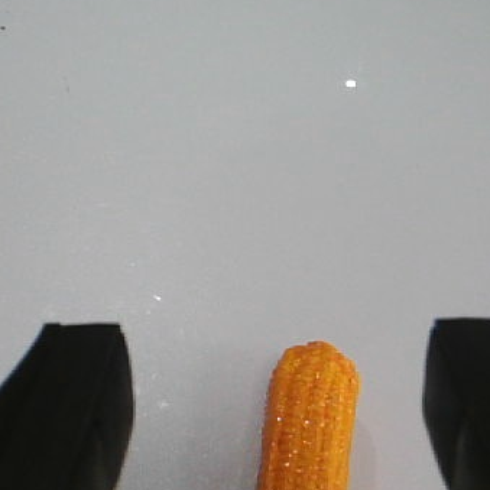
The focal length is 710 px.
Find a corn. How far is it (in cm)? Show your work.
Position in the image: (315, 382)
Edges: (262, 440), (348, 449)
Span in the image = sqrt((348 - 262)^2 + (449 - 440)^2) = 86 px
True span: about 4.1 cm
Depth = focal length * true span / span in the image = 710 * 4.1 / 86 = 33.8 cm
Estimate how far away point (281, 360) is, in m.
0.369
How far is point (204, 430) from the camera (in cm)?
37.9
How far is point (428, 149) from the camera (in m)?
0.538
